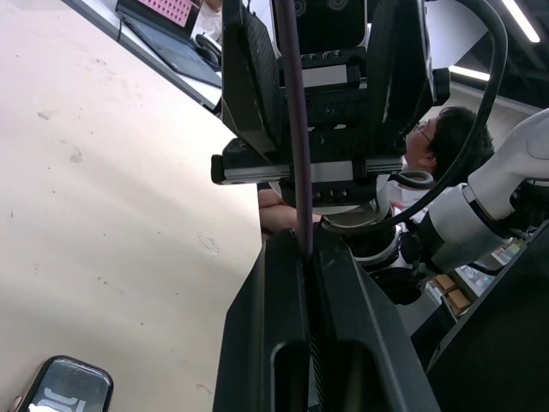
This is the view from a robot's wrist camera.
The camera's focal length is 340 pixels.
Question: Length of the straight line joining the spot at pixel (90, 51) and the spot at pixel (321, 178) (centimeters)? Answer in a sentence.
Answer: Measured point to point, the spot at pixel (90, 51) and the spot at pixel (321, 178) are 51.7 cm apart.

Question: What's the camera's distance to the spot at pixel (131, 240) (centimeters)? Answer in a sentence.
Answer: In camera coordinates, the spot at pixel (131, 240) has a depth of 26.0 cm.

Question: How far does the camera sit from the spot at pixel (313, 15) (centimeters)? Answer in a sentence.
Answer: The z-distance from the camera to the spot at pixel (313, 15) is 14.2 cm.

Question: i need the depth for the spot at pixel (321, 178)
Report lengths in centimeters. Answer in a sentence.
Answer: The spot at pixel (321, 178) is at a depth of 12.7 cm.

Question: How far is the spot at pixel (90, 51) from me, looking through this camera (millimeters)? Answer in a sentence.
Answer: From the viewpoint of this photo, the spot at pixel (90, 51) is 495 mm away.

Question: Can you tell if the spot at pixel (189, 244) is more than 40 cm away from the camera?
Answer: no

